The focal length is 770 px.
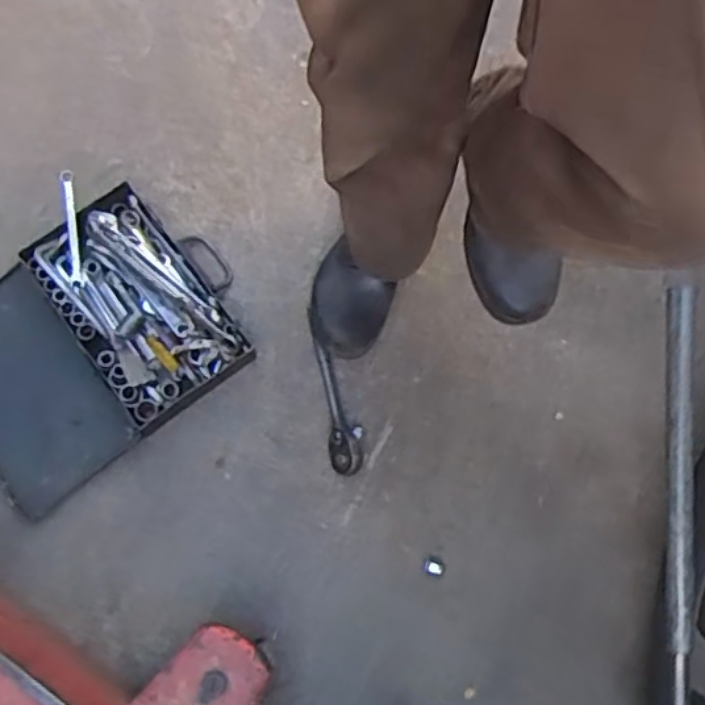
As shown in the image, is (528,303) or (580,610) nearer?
(528,303)

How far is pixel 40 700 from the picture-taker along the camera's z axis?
2.484 feet

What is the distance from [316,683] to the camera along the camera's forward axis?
0.995 metres

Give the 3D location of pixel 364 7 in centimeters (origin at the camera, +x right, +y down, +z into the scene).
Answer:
(0.7, -26.2, 59.1)

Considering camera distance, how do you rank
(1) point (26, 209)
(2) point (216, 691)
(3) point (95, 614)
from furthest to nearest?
(1) point (26, 209)
(3) point (95, 614)
(2) point (216, 691)

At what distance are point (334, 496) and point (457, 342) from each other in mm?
288

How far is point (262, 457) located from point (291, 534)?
0.378ft

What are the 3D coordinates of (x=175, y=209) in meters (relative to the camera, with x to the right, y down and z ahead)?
(-0.279, -0.224, 1.180)

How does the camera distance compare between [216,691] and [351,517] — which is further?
[351,517]

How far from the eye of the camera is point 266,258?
116.8 centimetres

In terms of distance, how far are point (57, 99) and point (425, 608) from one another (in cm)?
98.4

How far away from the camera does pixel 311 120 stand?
1.242 metres

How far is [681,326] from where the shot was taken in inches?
28.35

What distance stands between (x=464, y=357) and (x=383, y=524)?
27.0 cm

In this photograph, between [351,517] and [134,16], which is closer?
[351,517]

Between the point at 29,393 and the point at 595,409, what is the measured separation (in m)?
0.805

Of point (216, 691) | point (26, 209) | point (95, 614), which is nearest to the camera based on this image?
point (216, 691)

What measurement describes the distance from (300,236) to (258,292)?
112 millimetres

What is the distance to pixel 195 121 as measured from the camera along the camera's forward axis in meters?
1.245

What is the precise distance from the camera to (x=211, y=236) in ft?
3.837

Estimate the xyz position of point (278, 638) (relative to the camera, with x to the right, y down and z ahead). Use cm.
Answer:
(-10.0, 37.6, 100.7)

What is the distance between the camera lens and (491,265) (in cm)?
91.7

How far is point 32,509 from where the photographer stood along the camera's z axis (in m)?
1.026
